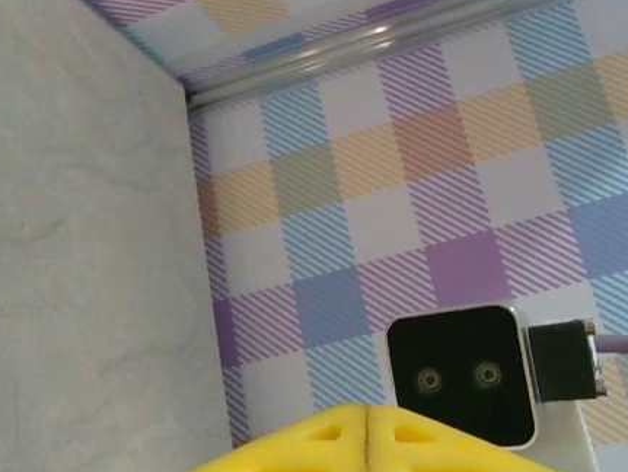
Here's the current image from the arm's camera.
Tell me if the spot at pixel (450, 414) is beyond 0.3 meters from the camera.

No.

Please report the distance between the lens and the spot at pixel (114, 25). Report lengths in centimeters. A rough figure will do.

About 67 centimeters.

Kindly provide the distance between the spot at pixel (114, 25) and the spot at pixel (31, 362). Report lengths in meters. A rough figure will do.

About 0.42 meters.

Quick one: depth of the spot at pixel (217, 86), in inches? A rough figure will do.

About 32 inches.

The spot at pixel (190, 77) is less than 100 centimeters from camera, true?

Yes.

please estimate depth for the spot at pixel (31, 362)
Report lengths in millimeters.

About 408 millimeters.

